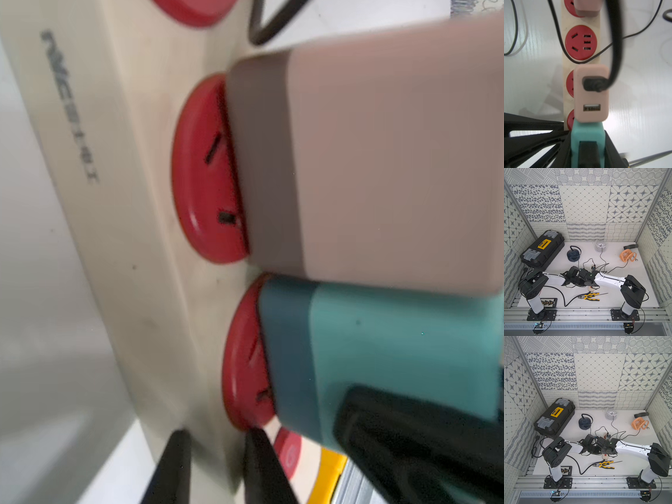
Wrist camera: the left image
[INFO] the teal plug located at 393,354 distance from lens: 7.8 centimeters
[INFO] more distant: the power strip located at 90,129 or point 306,298: point 306,298
[INFO] point 210,353 z-depth: 8.1 centimeters
[INFO] point 159,57/point 247,275 closer to camera: point 159,57
[INFO] point 60,449 → the teal plug located at 393,354 length: 7.2 centimeters
[INFO] point 9,291 z-depth: 6.9 centimeters
[INFO] Distance (point 306,298, point 210,353): 2.2 centimeters
[INFO] depth of point 60,449: 8.4 centimeters
